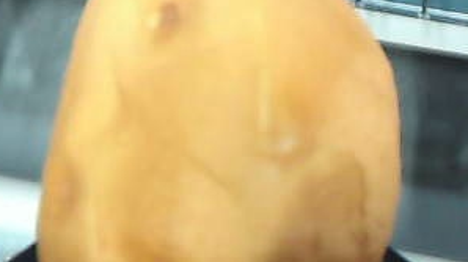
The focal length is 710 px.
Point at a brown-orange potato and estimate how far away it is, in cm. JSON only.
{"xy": [220, 198], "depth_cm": 8.8}
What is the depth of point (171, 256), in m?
0.089
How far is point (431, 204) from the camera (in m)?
0.299
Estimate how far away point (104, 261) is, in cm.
9.2
